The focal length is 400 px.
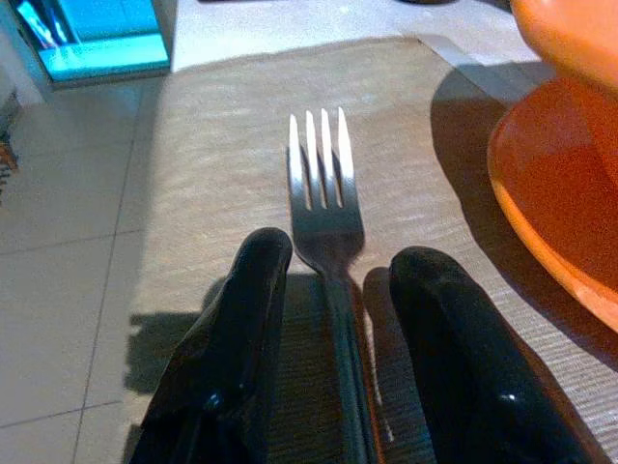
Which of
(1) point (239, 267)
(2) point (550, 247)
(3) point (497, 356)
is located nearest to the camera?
(3) point (497, 356)

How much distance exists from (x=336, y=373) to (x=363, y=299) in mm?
24

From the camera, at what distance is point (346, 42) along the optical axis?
0.813 feet

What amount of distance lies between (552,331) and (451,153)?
8.3 cm

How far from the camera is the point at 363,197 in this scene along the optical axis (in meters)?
0.148

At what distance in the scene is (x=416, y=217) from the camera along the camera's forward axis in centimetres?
13.9

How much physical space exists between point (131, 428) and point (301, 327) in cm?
5.1

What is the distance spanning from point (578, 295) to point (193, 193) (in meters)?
0.132

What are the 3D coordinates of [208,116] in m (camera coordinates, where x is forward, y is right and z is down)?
(0.192, -0.053, -0.057)

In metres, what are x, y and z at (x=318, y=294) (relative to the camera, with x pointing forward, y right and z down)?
(0.124, 0.001, 0.020)

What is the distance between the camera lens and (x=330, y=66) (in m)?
0.224

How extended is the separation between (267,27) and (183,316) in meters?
0.240

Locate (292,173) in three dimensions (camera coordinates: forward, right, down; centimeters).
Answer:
(15.3, -0.8, -2.3)

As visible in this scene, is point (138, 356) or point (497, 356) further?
point (138, 356)

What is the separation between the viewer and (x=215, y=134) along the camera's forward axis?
18.1 cm

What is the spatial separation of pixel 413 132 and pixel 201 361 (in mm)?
145

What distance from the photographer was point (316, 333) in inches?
4.34

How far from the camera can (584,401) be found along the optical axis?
0.316 ft

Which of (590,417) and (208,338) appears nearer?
(208,338)

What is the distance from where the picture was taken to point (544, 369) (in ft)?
0.212

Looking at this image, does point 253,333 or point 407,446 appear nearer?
point 253,333

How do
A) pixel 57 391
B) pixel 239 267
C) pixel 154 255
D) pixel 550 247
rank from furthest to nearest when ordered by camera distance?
pixel 57 391 → pixel 154 255 → pixel 550 247 → pixel 239 267

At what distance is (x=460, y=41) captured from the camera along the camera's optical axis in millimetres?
261
